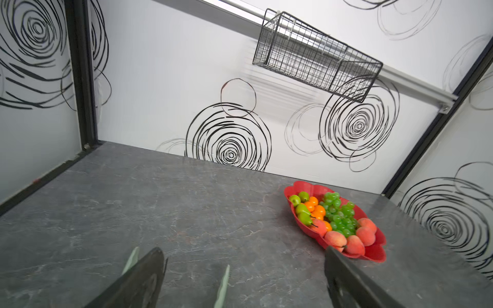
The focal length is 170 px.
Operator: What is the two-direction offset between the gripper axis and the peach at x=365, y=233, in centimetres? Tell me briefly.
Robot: It's 28.3 cm right and 24.2 cm down.
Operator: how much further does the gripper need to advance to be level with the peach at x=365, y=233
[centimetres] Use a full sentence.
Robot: The approach-axis offset between the TCP and the peach at x=365, y=233 is 21.7 cm.
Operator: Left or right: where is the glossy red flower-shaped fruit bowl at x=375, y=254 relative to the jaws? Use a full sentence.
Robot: Relative to my fingers, the glossy red flower-shaped fruit bowl at x=375, y=254 is on my right.
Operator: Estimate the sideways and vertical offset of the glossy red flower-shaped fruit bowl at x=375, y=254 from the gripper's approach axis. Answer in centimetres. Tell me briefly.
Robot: Go 28.5 cm right and 25.6 cm down.
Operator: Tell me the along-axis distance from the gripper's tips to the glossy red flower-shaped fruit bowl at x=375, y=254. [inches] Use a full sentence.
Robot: The forward offset of the glossy red flower-shaped fruit bowl at x=375, y=254 from the gripper's fingertips along the approach axis is 7.0 in.
